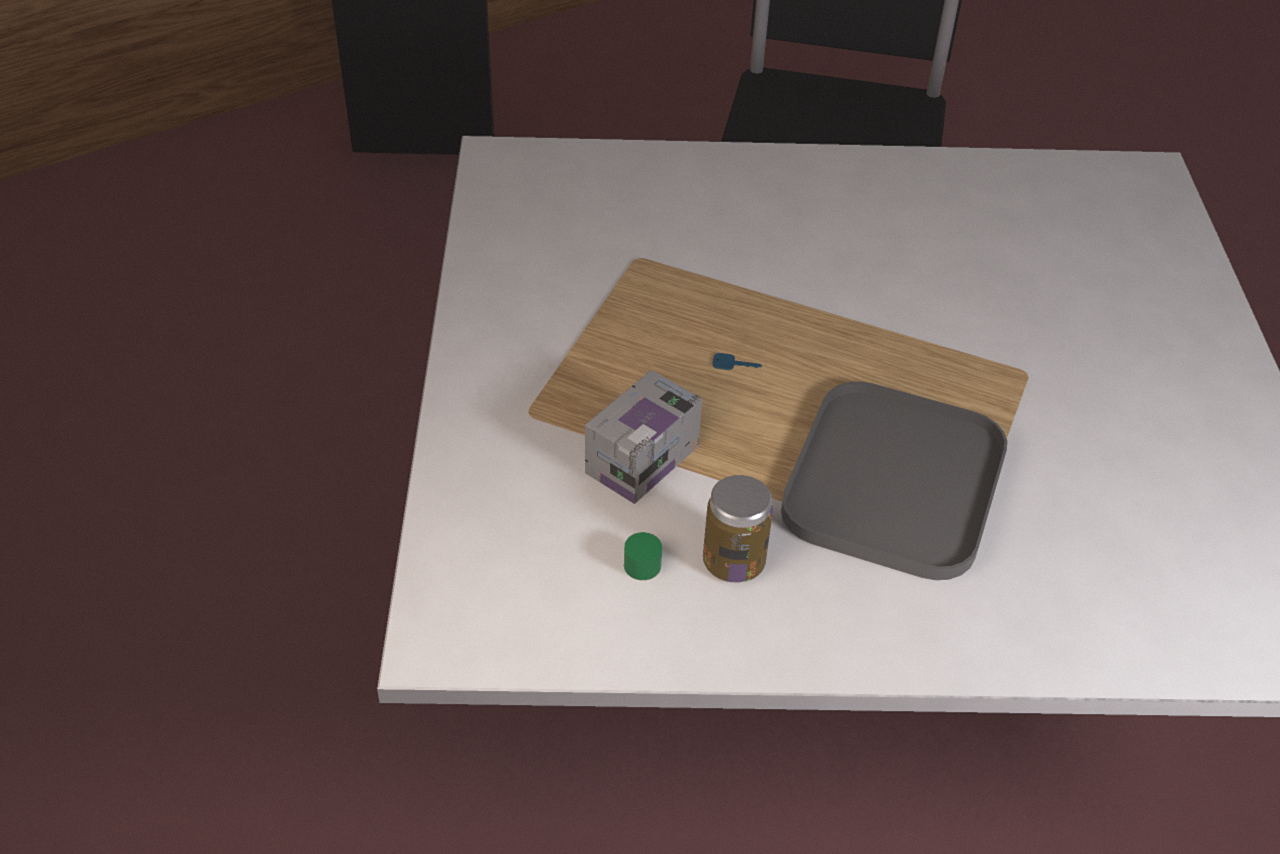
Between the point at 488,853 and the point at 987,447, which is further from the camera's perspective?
the point at 488,853

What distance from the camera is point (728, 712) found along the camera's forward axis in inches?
98.28

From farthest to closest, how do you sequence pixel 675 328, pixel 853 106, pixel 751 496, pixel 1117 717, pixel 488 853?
pixel 853 106 > pixel 1117 717 > pixel 488 853 > pixel 675 328 > pixel 751 496

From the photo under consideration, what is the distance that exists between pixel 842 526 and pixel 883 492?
0.072m

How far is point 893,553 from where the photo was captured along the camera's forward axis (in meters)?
1.539

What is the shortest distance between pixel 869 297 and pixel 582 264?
1.226ft

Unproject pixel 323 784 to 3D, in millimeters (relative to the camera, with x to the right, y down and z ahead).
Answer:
(-523, 591, 2377)

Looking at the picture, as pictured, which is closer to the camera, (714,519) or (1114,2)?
(714,519)

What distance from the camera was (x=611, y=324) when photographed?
1.791m

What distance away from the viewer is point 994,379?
173.9 cm

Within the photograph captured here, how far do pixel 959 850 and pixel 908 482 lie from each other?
0.970 metres

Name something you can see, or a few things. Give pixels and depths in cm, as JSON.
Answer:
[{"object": "jar", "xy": [737, 528], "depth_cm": 144.9}, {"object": "box", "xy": [642, 436], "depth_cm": 154.6}]

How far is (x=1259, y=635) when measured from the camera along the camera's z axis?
1.482 m

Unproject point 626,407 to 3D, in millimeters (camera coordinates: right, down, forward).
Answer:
(-15, -21, 1577)

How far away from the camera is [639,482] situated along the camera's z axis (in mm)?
1564

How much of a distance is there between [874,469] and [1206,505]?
14.60 inches

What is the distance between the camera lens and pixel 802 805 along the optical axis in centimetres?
237.3

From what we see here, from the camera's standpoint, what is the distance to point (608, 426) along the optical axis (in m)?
1.555
